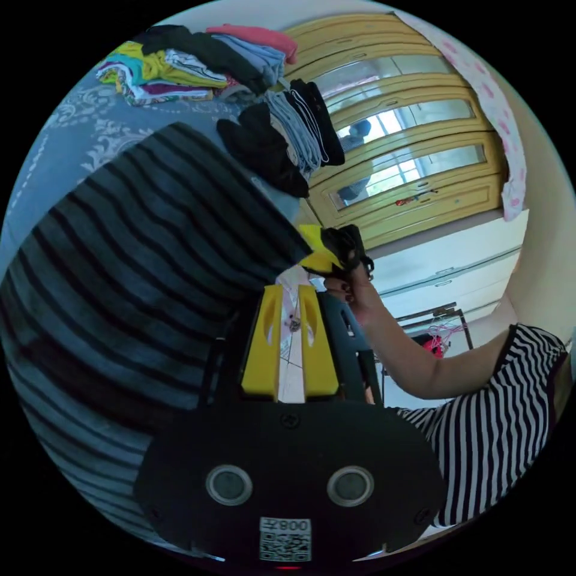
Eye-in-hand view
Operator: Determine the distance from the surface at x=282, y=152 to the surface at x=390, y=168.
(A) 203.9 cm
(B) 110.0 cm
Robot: (B)
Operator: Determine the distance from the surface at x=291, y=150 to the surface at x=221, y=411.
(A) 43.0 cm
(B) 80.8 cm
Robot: (B)
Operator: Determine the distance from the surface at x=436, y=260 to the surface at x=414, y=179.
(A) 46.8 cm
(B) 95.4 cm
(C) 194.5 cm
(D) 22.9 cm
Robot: (B)
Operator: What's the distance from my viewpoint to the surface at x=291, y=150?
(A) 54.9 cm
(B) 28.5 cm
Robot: (A)
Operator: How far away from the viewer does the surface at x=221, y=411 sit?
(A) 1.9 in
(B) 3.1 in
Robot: (A)
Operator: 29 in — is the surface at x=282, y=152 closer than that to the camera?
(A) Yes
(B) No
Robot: (A)
